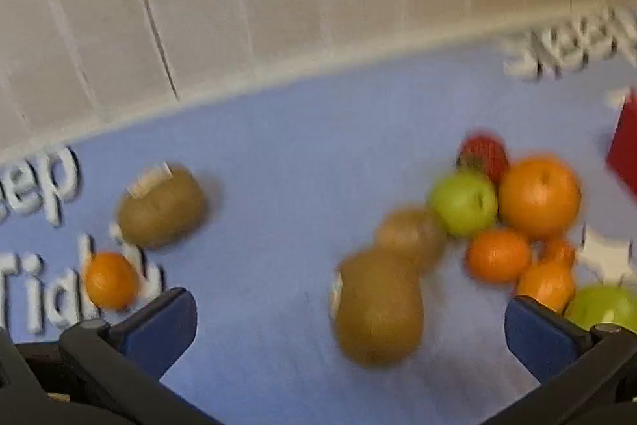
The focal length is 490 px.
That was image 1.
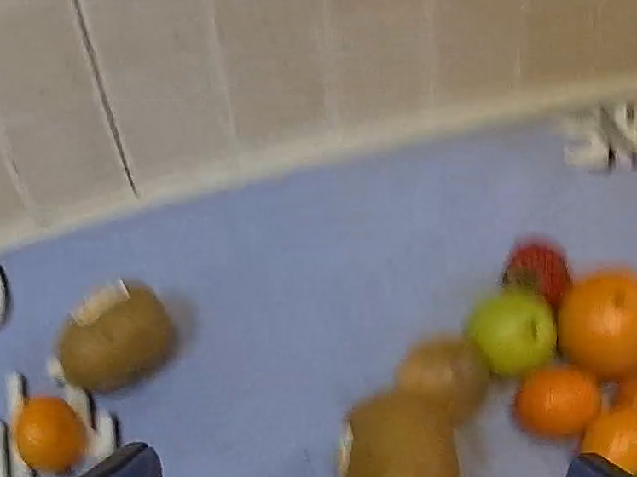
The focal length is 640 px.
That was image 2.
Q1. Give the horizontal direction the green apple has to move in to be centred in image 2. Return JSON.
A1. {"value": "left"}

